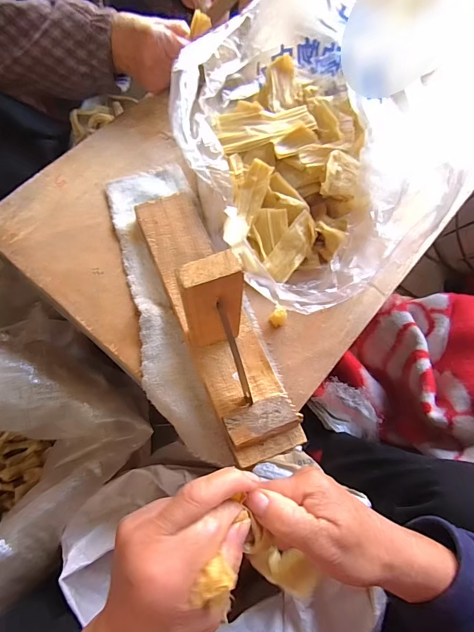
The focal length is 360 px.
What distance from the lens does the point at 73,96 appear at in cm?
48.4

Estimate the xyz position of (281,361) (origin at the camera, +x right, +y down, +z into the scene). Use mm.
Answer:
(40, 44, 335)

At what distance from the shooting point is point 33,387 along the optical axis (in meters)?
0.352

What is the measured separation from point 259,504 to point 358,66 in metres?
0.591

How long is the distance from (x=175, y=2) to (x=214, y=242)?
40.9cm

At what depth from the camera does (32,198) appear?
404 millimetres

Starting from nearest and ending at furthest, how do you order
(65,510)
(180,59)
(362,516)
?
(362,516) < (180,59) < (65,510)

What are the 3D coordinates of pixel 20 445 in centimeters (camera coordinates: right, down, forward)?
(-35.5, 21.3, 53.8)

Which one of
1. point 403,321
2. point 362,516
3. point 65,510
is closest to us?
point 362,516

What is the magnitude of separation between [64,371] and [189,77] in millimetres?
305

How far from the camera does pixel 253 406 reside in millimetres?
282

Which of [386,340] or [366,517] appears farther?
[386,340]

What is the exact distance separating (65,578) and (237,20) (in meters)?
0.526

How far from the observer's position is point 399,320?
0.714 meters

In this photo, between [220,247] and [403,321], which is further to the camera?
[403,321]

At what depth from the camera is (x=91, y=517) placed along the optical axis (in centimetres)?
39.3

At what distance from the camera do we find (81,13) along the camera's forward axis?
431 mm

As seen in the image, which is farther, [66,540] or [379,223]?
[66,540]

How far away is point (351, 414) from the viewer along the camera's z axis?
2.193 ft

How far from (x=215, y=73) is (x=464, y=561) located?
0.427 meters

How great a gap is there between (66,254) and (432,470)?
452 millimetres

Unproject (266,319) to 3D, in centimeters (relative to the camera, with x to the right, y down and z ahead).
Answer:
(2.6, 0.5, 35.3)

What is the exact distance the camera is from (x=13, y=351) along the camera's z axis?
37.7cm
